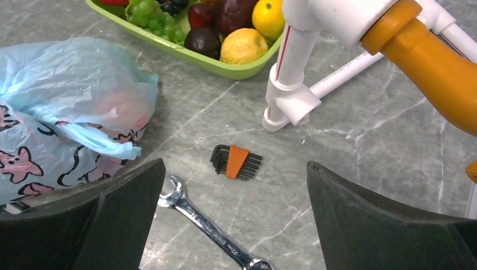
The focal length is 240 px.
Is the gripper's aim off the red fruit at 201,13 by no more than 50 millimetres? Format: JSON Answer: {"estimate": false}
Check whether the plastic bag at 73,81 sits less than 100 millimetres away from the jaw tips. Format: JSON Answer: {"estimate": false}
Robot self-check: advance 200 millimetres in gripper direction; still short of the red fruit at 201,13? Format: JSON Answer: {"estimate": true}
